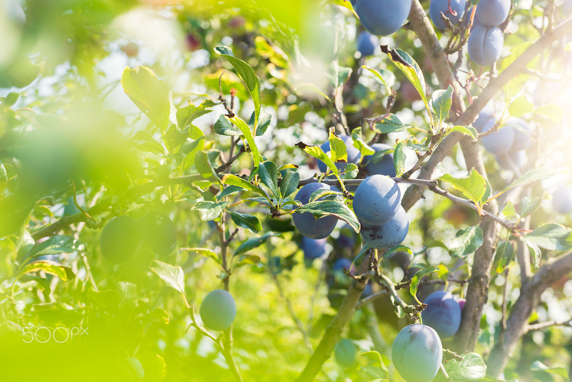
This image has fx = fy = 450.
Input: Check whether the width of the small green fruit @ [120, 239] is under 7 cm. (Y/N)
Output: Y
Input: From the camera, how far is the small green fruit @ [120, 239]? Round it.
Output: about 36 cm
